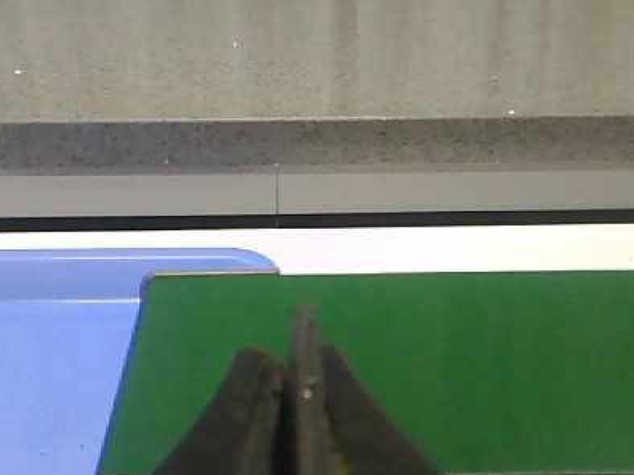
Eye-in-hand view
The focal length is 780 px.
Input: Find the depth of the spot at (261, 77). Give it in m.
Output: 0.652 metres
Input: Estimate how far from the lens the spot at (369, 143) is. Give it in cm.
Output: 59.2 centimetres
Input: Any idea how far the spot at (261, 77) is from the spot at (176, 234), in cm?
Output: 15.1 centimetres
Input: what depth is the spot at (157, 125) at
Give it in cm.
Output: 57.7 centimetres
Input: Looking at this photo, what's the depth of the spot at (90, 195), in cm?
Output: 61.0 centimetres
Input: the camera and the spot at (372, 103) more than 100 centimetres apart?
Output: no
